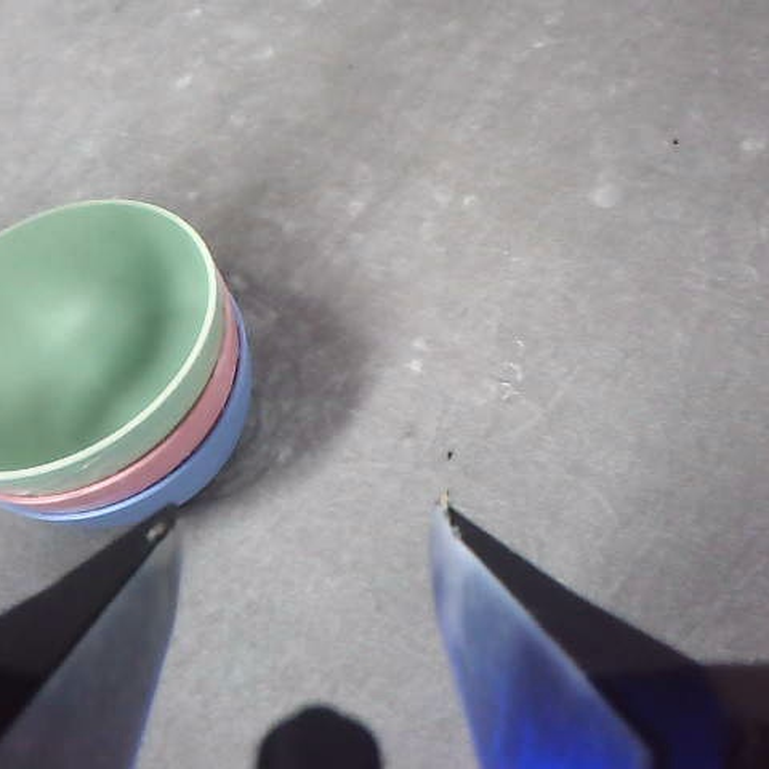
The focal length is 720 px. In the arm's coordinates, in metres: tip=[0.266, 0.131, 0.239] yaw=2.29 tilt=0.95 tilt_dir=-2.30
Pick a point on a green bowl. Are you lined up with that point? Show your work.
Green bowl: at (58, 353)
Spot straight below the gripper: (390, 734)
Offset right in the picture ~ -0.170 m
Offset up in the picture ~ 0.187 m
Picture right, in the arm's axes = (cos(yaw), sin(yaw)) = (cos(2.29), sin(2.29)) = (-0.659, 0.752)
Picture up, in the arm's axes = (-sin(yaw), cos(yaw)) = (-0.752, -0.659)
Move = offset right * picture right + offset up * picture up = -0.170 * (-0.659, 0.752) + 0.187 * (-0.752, -0.659) = (-0.029, -0.251) m
New position = tip + move = (0.266, 0.131) + (-0.029, -0.251) = (0.237, -0.120) m
Distance to move = sqrt((-0.029)**2 + (-0.251)**2) = 0.253 m
Lined up (within 0.02 m)? 0.253 >= 0.02, so no
